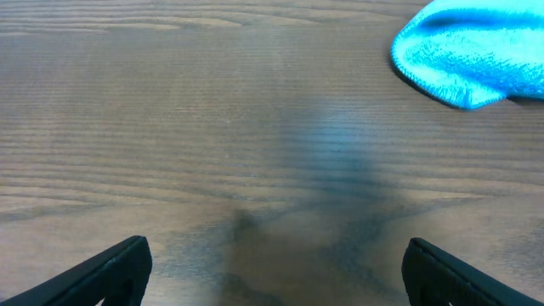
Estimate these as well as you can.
Q: Vertically, in the tool's frame, how far is it from the tool tip's line to the blue terry cloth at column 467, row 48, in millimeters?
A: 52 mm up
Q: Left or right: which way must the jaws travel to line up with the blue terry cloth?
A: right
Q: how far till the fingertips are even with the blue terry cloth
Give it in millimeters.
A: 161 mm
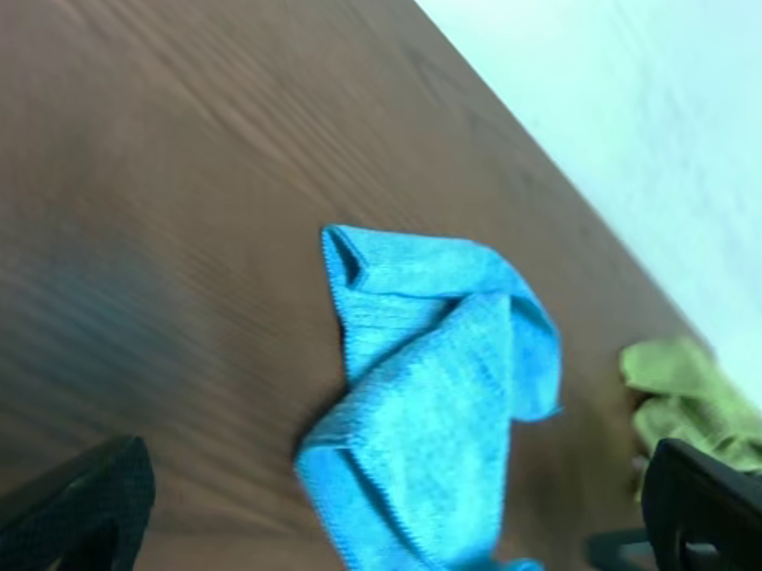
Q: Left or right: which way must the jaws travel to line up with the blue terry cloth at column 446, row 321?
A: right
Q: how far till the fingertips are even with the blue terry cloth
Give it in millimeters.
A: 218 mm
